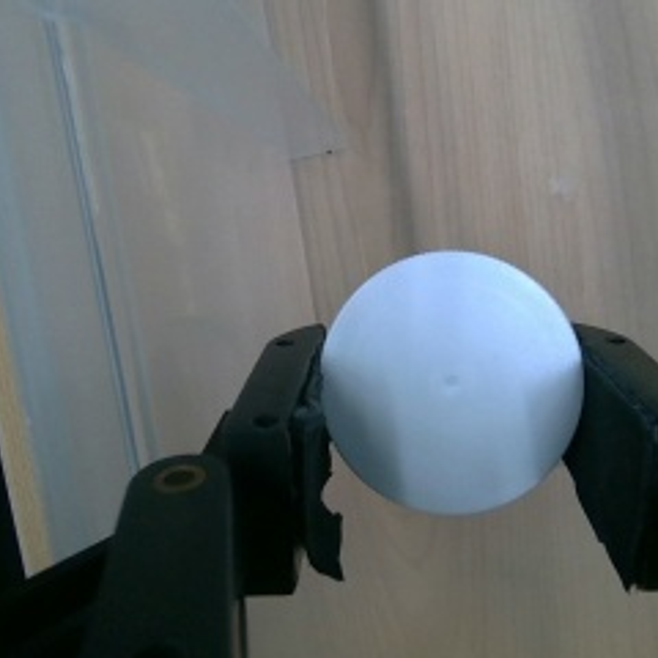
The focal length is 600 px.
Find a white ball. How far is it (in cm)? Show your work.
Location: (453, 376)
Edges: (452, 253), (452, 514)
Size in pixels = 514 - 253 = 261 px
True size ≈ 3.9 cm
Depth = focal length * true size / size in pixels = 600 * 3.9 / 261 = 9.0 cm
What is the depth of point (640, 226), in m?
0.150
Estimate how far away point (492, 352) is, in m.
0.087
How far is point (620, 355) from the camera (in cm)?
8.9
